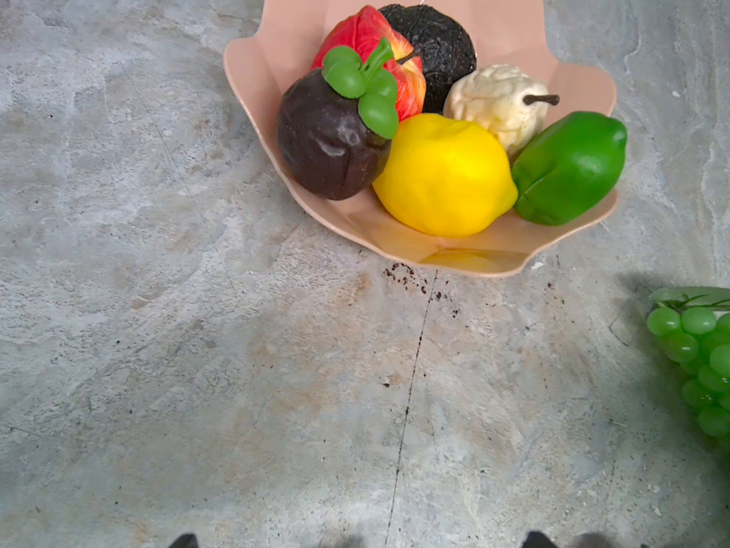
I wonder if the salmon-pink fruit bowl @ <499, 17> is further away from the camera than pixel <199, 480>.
Yes
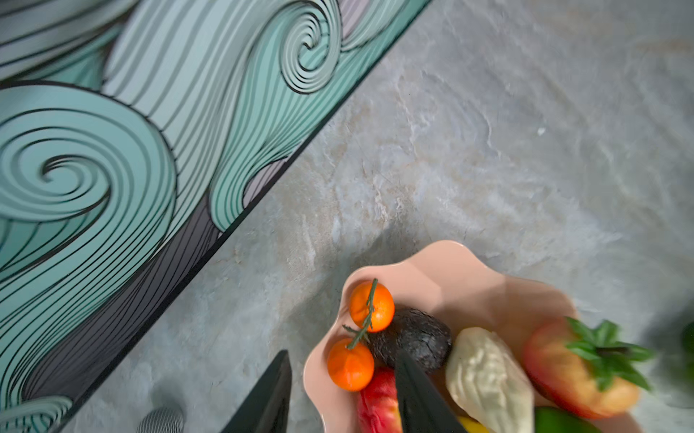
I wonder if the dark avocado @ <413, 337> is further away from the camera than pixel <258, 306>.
No
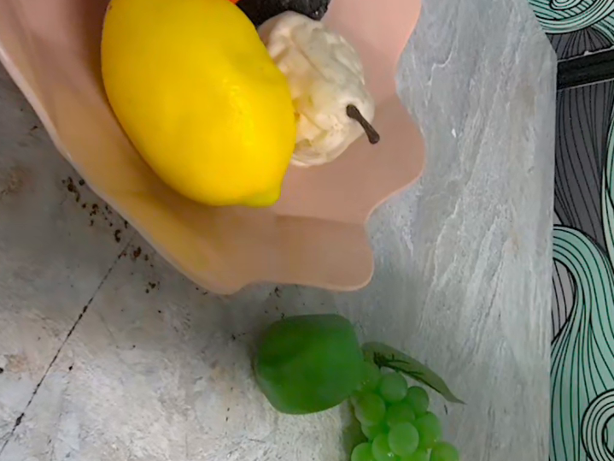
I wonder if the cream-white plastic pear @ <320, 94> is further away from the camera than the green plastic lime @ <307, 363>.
No
